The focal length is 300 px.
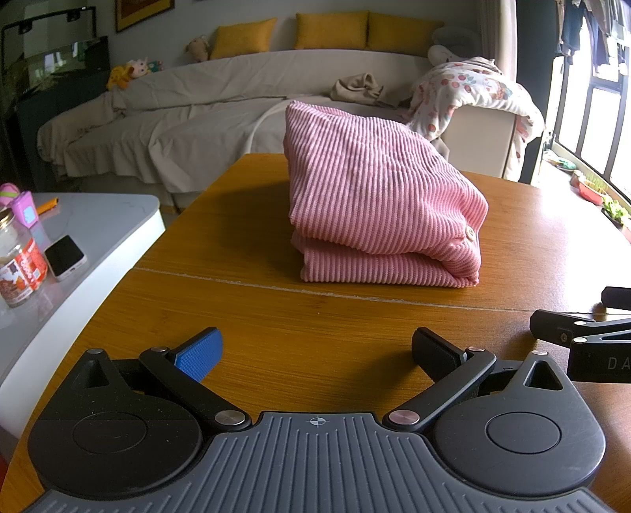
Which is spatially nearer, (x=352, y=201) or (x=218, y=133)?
(x=352, y=201)

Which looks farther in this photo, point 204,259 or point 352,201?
point 204,259

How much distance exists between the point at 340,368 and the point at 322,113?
0.732ft

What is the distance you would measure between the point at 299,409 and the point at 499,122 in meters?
0.91

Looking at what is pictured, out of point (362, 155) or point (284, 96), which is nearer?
point (362, 155)

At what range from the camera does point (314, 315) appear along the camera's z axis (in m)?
0.18

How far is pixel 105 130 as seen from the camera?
1256mm

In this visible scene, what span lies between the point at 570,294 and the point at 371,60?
143.6 centimetres

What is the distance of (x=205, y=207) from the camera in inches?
11.28

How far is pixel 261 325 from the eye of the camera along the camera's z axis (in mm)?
170

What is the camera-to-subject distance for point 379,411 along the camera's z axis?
0.13 m

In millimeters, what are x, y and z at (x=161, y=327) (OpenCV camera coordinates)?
(-98, 41, 166)

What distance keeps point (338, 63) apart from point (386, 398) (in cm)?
153.8

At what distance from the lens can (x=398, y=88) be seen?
120.2 cm

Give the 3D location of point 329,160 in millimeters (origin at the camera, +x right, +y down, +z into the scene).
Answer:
(9, -69, 194)

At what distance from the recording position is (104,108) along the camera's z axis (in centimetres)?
150.9

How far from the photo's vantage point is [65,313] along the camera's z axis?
1.091 feet
